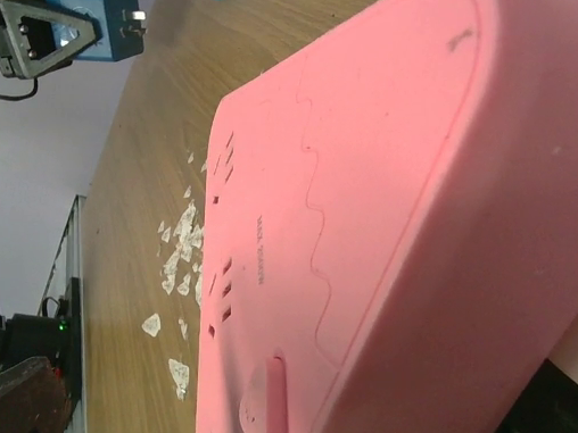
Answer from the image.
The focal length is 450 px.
Farther one, the surface at (232, 123) or the surface at (108, 148)? Answer: The surface at (108, 148).
What is the range offset of the surface at (85, 352) behind the surface at (349, 60)? A rough figure will do. Answer: About 37cm.
I want to know how far the surface at (232, 123) is from the surface at (349, 60). A rough figure will do. Answer: About 7cm.
The surface at (30, 101) is less than 100cm from camera, true? Reply YES or NO. Answer: YES.
I want to know how far the surface at (381, 26) is from the camera. A rough figure will do. Answer: About 6cm.
Compute the norm of the vector from the surface at (376, 208) to the surface at (108, 148). A rough figure will do. Answer: About 62cm.
Depth to the surface at (376, 208), please. A rough figure will do. Answer: About 6cm.
